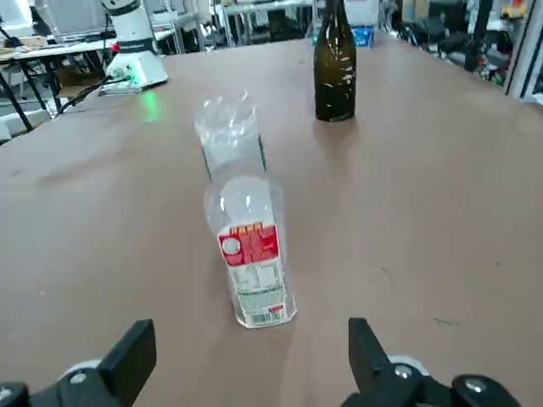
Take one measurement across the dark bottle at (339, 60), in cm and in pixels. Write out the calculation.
True span: about 8.0 cm
Edge pixels: (314, 60), (355, 60)
Apparent span = 355 - 314 = 41 px
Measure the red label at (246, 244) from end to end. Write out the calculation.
True span: about 4.1 cm
Edge pixels: (221, 250), (277, 237)
Apparent span = sqrt((277 - 221)^2 + (250 - 237)^2) = 57 px
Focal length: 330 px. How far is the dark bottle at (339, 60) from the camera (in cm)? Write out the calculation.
Distance from the camera = focal length * true span / apparent span = 330 * 8.0 / 41 = 64.4 cm
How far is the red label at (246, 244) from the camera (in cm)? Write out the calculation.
Distance from the camera = focal length * true span / apparent span = 330 * 4.1 / 57 = 23.7 cm
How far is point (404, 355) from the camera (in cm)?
26.0
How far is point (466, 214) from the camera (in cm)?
39.6
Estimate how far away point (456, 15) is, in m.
1.337
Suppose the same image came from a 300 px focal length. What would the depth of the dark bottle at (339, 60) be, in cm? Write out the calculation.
Distance from the camera = focal length * true span / apparent span = 300 * 8.0 / 41 = 58.5 cm
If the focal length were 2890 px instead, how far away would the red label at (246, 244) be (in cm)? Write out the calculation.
Distance from the camera = focal length * true span / apparent span = 2890 * 4.1 / 57 = 207.9 cm
